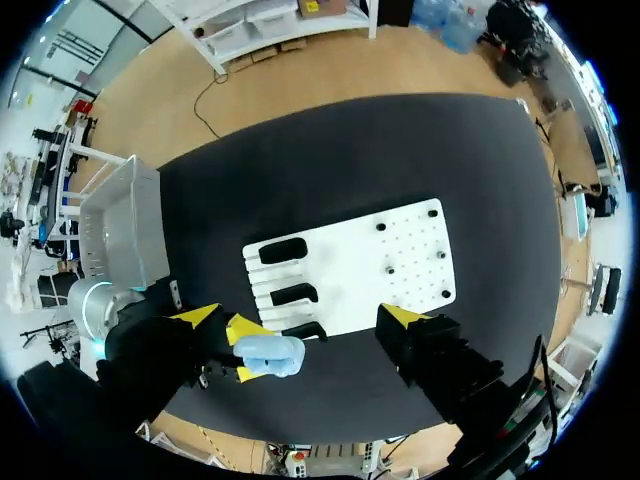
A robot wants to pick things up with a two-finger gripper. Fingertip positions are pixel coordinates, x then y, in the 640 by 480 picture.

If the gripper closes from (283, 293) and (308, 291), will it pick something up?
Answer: No

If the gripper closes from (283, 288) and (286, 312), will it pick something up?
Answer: No

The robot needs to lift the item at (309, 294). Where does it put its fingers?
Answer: [[292, 277], [300, 306]]

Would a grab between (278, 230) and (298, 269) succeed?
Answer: Yes

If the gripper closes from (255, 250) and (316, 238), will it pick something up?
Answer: Yes

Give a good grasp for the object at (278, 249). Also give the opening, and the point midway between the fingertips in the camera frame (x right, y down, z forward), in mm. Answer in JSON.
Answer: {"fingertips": [[282, 233], [290, 267]], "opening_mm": 48, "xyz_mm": [-28, 23, 284]}

